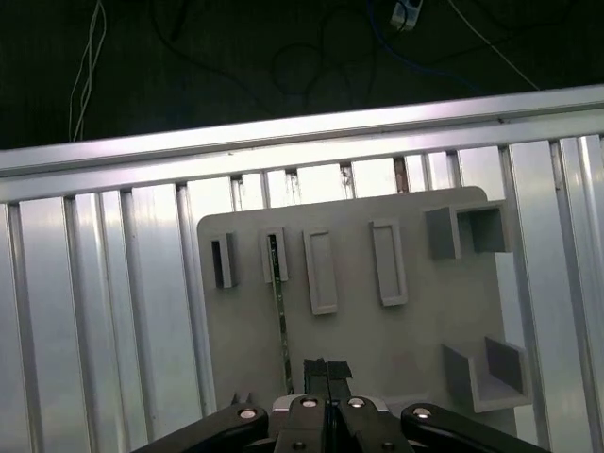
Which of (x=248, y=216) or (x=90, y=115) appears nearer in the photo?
(x=248, y=216)

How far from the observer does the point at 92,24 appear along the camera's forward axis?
1.10 m

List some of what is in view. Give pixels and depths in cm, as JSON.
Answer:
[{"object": "grey fixture plate", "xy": [406, 341], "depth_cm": 26.1}]

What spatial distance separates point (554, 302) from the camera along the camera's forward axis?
0.27 meters

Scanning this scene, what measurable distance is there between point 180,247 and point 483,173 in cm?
22.8

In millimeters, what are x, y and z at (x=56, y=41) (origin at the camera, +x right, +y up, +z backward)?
(-728, 567, -1102)

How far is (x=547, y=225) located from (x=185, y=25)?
115.8 centimetres

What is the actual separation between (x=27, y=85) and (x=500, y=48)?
1.43 metres

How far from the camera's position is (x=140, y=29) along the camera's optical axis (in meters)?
1.10

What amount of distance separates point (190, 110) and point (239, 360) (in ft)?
3.25

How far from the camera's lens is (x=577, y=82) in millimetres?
1144

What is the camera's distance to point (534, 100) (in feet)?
0.91

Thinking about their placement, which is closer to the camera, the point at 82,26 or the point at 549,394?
the point at 549,394

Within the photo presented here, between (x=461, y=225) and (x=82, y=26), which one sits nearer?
(x=461, y=225)

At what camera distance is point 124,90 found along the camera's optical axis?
1.09m

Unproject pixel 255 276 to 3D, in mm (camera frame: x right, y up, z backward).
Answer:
(-31, -31, -260)

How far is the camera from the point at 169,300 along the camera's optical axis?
264 millimetres

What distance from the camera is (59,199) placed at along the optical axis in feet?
0.86
